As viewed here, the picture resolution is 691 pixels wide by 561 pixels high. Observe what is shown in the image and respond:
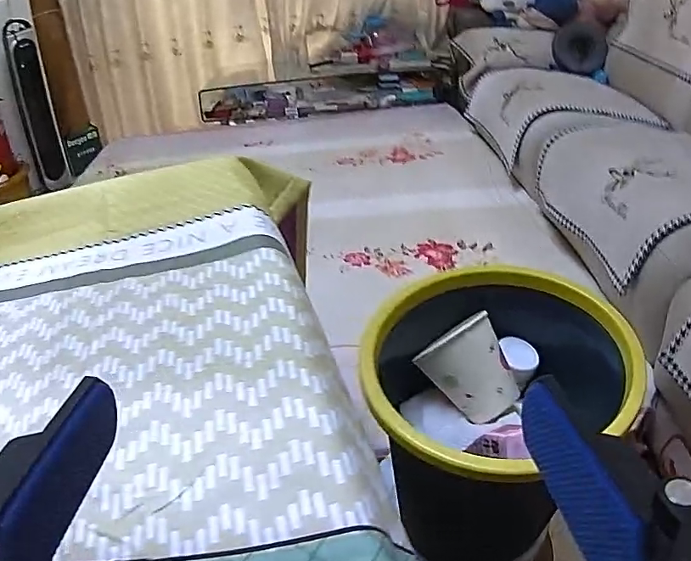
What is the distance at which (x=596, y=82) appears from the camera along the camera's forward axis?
5.888ft

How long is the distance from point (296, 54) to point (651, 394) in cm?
262.1

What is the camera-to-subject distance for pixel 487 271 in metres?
0.488

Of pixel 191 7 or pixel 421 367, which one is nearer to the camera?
pixel 421 367

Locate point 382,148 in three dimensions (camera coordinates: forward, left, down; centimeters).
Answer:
(210.1, -15.5, -54.3)

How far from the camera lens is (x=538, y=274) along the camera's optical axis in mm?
477

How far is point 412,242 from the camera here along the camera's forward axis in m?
1.475

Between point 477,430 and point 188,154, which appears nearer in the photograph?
point 477,430

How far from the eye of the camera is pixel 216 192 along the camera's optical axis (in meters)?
0.546

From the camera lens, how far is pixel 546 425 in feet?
0.327

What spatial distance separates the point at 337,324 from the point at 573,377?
0.767 m

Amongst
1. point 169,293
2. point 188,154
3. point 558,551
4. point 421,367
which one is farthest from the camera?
point 188,154

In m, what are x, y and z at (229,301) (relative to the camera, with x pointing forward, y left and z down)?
(0.411, 0.092, 0.017)

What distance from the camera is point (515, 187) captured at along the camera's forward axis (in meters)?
1.712

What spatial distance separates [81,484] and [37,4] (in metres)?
3.107

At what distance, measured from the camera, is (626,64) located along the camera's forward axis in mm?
1728

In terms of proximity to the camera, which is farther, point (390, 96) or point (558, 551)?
point (390, 96)

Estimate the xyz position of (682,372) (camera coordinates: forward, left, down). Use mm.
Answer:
(761, -586, 168)

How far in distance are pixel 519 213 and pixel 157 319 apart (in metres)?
1.369

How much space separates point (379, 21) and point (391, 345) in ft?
8.917

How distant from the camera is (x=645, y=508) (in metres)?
0.066

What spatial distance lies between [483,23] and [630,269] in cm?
162.6

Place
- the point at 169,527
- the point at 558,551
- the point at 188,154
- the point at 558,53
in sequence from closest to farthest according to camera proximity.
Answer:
the point at 169,527 < the point at 558,551 < the point at 558,53 < the point at 188,154
